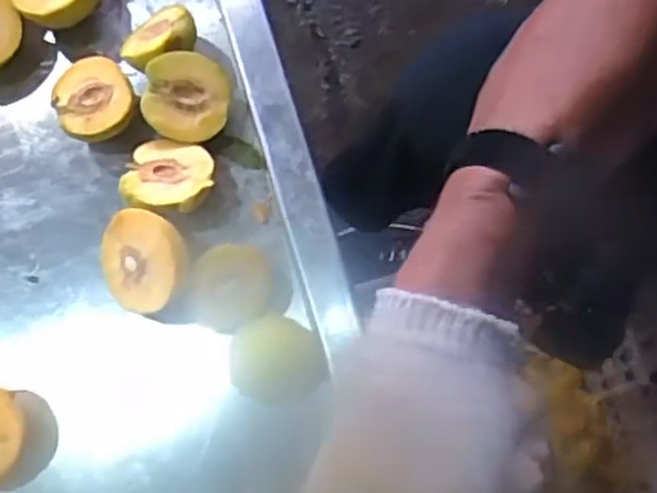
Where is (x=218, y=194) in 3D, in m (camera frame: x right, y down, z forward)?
(-0.072, -0.034, 0.477)

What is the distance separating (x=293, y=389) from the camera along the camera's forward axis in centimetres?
43.1

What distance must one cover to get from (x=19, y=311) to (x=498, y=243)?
13.16 inches

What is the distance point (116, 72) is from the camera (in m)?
0.487

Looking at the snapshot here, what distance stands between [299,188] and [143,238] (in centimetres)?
9.8

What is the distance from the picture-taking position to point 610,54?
0.306 metres

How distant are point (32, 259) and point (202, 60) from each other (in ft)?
0.570

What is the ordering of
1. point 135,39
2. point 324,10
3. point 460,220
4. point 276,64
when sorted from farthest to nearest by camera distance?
1. point 324,10
2. point 135,39
3. point 276,64
4. point 460,220

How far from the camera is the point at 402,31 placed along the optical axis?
0.985 m

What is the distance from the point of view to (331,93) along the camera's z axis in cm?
97.6

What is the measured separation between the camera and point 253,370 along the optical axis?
0.431 metres

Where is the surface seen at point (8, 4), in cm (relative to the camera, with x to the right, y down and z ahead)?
(-22.5, -17.0, 51.0)

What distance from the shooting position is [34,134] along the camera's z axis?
1.673 feet

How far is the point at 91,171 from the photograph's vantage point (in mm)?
496

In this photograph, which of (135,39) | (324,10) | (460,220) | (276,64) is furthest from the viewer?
(324,10)

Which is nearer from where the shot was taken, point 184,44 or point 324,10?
point 184,44

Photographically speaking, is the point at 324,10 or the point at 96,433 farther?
the point at 324,10

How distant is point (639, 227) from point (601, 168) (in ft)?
0.455

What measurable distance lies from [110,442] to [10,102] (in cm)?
25.4

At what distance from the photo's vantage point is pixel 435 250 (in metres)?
0.290

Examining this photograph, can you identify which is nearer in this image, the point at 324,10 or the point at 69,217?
the point at 69,217

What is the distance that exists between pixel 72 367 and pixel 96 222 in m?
0.097

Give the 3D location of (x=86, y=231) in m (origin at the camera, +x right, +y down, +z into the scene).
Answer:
(-0.162, -0.010, 0.488)
